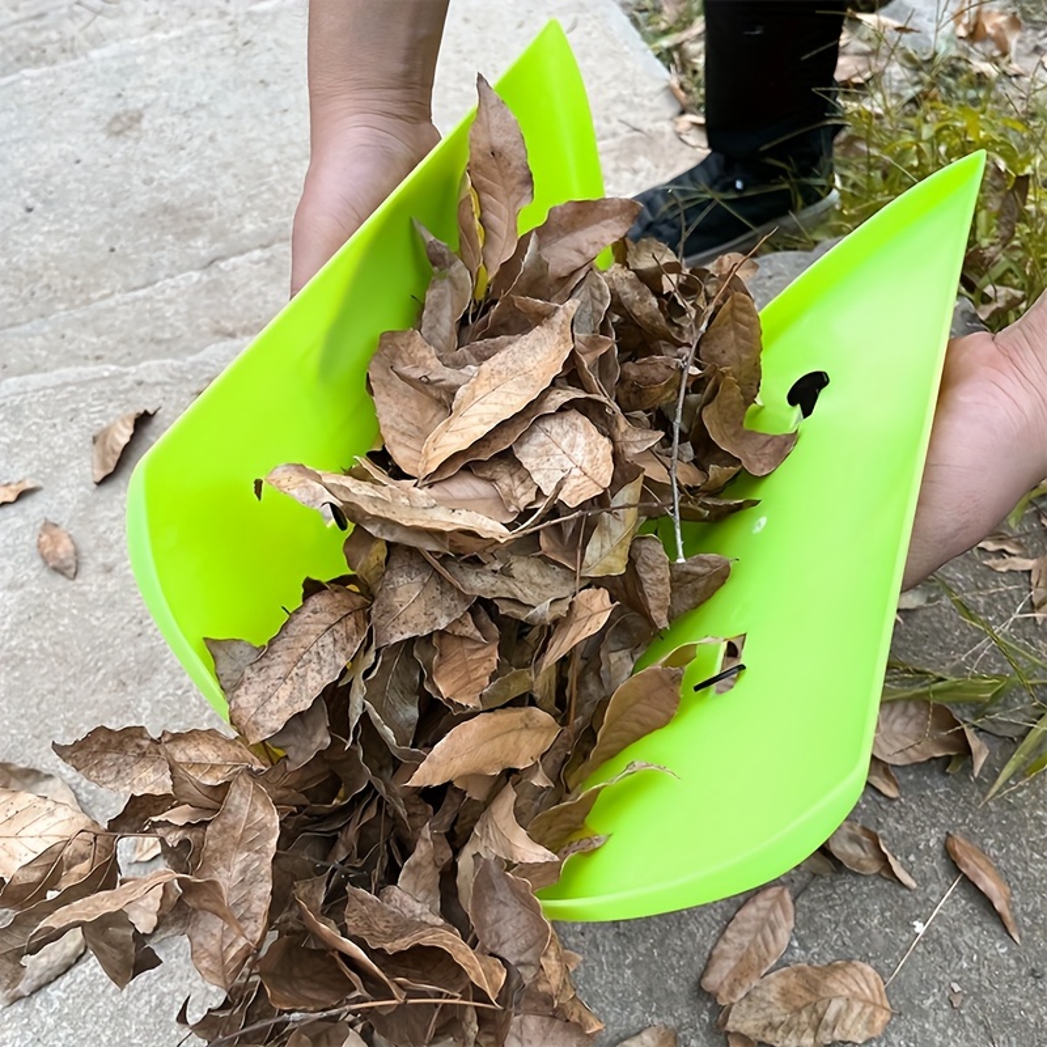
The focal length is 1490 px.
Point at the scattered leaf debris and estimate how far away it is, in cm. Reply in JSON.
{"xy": [983, 878], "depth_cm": 87.5}
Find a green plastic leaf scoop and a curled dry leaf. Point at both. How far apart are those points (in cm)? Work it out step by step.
Green plastic leaf scoop: pixel (781, 541), depth ≈ 77.8 cm
Curled dry leaf: pixel (236, 878), depth ≈ 67.3 cm
Difference in the image plane ≈ 30.4 cm
Depth difference = 77.8 - 67.3 = 10.5 cm
Distance = √(difference in the image plane² + depth difference²) = √(30.4² + 10.5²) = 32.2 cm
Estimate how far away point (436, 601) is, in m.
0.746
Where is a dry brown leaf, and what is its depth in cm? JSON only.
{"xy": [386, 508], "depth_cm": 72.7}
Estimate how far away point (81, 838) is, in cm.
71.9
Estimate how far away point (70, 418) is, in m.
1.168
